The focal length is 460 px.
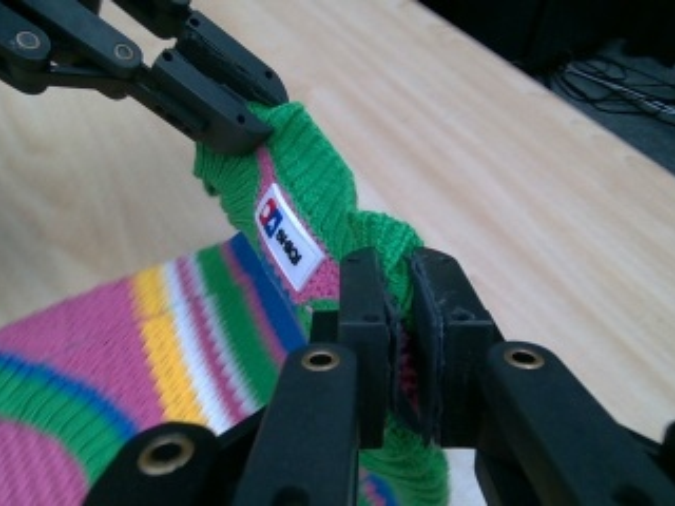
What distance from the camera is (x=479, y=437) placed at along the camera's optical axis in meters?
0.075

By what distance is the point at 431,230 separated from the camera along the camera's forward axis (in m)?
0.264

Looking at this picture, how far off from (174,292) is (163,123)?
0.139m

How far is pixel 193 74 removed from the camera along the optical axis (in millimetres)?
147

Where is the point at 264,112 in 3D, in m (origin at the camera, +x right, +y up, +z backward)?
(-0.025, 0.049, -0.163)

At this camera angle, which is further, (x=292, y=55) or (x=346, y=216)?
(x=292, y=55)

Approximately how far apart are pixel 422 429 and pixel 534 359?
1.13 inches

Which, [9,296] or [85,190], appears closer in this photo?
[9,296]

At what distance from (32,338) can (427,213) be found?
20.8 cm

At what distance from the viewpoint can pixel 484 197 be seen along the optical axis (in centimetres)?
28.3

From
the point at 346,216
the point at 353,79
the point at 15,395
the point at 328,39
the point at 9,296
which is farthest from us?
the point at 328,39

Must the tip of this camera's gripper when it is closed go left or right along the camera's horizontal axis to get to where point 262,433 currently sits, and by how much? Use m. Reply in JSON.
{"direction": "left", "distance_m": 0.023}

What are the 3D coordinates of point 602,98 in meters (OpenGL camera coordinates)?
(0.852, 0.499, -1.429)

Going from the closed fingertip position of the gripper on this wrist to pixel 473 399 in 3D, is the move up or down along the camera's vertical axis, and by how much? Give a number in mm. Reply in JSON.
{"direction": "down", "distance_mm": 18}

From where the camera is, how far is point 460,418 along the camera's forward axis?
0.076 meters

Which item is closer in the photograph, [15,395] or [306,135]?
[306,135]

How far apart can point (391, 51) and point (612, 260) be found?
24.4 centimetres

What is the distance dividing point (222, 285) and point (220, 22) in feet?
0.936

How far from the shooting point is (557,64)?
1.553 metres

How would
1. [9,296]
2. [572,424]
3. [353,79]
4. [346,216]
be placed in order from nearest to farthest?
[572,424]
[346,216]
[9,296]
[353,79]

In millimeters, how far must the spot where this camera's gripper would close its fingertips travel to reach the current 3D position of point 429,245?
150

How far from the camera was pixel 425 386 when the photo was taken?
3.23 inches

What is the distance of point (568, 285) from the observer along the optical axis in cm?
24.4

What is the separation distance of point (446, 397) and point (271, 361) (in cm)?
13.9

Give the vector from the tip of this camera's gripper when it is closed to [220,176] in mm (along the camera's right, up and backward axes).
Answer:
(-59, 36, -68)

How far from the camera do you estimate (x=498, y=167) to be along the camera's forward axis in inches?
11.81

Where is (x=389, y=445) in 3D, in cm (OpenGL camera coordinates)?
(1.1, -4.0, -9.4)
